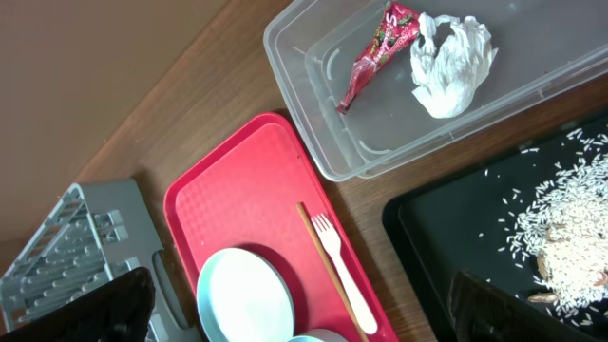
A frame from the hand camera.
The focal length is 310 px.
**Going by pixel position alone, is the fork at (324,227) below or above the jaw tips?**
above

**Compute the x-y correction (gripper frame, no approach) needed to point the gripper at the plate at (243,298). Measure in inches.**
left 3.6 inches / down 12.3 inches

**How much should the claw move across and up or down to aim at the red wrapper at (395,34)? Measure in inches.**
right 4.1 inches / up 2.6 inches

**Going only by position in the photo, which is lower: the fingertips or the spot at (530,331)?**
the spot at (530,331)

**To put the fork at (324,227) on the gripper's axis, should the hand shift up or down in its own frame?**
down

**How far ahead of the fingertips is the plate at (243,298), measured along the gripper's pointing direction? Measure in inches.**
11.1 inches

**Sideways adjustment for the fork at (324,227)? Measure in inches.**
right 1.1 inches

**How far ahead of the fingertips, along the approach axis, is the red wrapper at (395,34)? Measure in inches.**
12.0 inches

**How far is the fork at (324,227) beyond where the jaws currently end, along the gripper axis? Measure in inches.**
10.5 inches

